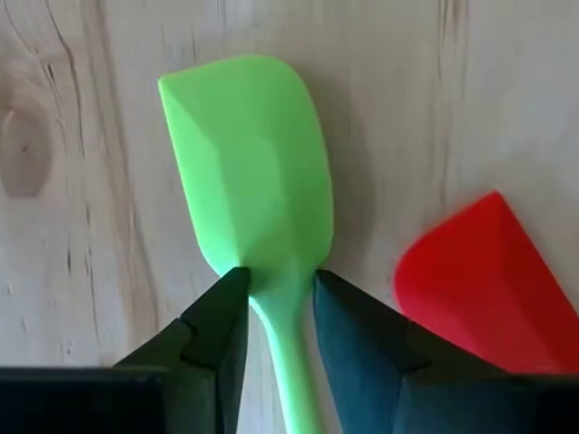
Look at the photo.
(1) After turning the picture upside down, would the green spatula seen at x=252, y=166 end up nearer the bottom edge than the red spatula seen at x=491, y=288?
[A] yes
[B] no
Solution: [A]
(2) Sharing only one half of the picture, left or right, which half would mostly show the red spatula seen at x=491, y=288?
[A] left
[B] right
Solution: [B]
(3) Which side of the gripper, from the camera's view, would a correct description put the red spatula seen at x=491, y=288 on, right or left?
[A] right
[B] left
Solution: [A]
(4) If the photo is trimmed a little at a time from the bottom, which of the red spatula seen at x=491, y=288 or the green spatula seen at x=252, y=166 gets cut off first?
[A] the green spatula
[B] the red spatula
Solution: [B]
